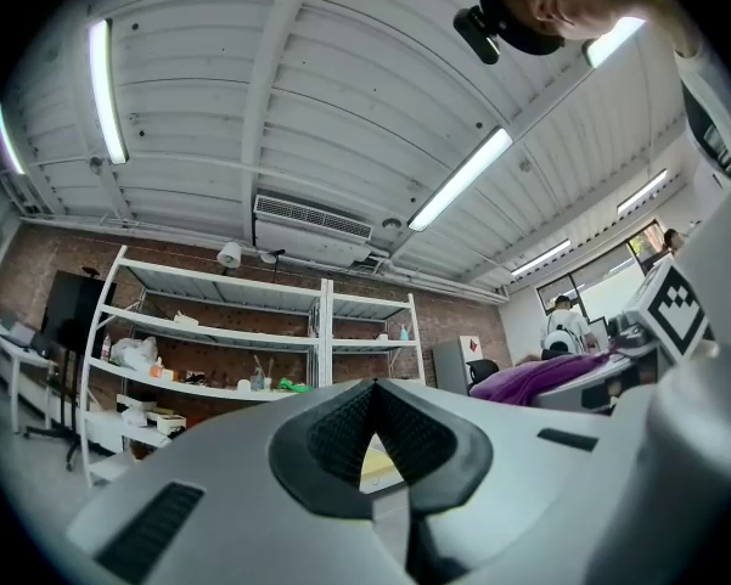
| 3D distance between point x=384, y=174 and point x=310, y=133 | 0.82 m |
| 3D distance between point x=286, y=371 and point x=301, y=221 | 1.59 m |
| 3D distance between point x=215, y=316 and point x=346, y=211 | 1.91 m |
